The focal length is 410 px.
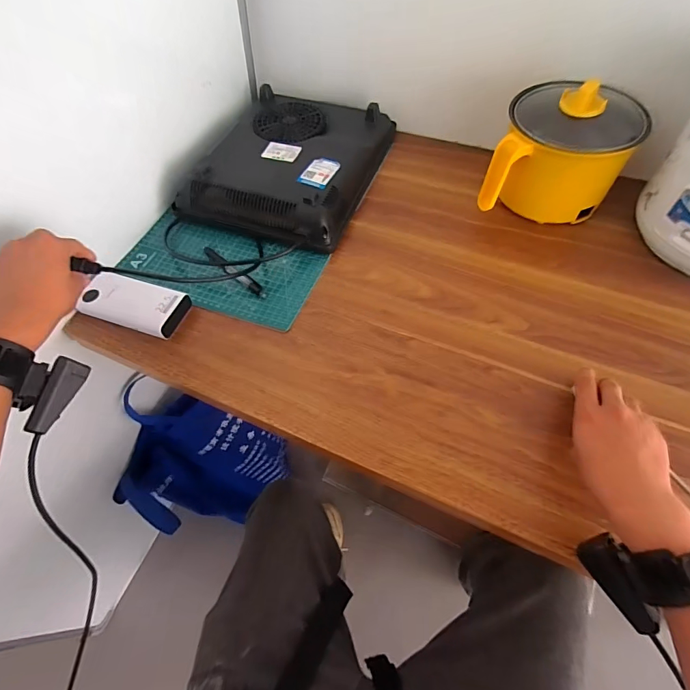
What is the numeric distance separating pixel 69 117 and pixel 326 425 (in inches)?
21.49

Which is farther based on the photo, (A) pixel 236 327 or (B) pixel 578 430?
(A) pixel 236 327

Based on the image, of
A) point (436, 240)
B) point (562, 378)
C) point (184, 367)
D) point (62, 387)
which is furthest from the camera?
point (436, 240)

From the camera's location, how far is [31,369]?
1.164 feet

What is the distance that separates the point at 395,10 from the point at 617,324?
611 mm

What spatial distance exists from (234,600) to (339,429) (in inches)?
11.79

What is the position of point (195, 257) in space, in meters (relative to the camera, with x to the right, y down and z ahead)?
(-0.227, -0.133, 0.617)

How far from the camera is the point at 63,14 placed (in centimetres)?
52.0

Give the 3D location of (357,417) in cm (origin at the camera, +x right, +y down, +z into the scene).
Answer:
(1.4, 8.2, 46.0)

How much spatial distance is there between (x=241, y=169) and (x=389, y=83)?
33.2cm

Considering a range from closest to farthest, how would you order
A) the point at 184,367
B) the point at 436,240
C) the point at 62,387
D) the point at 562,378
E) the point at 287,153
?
the point at 62,387 < the point at 562,378 < the point at 184,367 < the point at 436,240 < the point at 287,153

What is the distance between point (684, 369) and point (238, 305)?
55.7 cm

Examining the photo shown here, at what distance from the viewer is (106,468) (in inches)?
31.53

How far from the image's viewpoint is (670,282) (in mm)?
548

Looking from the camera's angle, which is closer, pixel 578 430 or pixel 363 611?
pixel 578 430

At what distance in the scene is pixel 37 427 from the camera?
1.166ft

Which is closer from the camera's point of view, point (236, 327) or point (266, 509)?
point (236, 327)

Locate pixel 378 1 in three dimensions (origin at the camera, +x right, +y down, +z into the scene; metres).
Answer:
(0.055, -0.570, 0.673)

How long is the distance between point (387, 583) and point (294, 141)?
1.00 meters

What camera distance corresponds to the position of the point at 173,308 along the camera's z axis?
0.54m

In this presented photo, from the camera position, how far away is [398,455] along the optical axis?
17.12 inches

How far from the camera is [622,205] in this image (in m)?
0.60

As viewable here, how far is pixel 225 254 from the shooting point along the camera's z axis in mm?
616
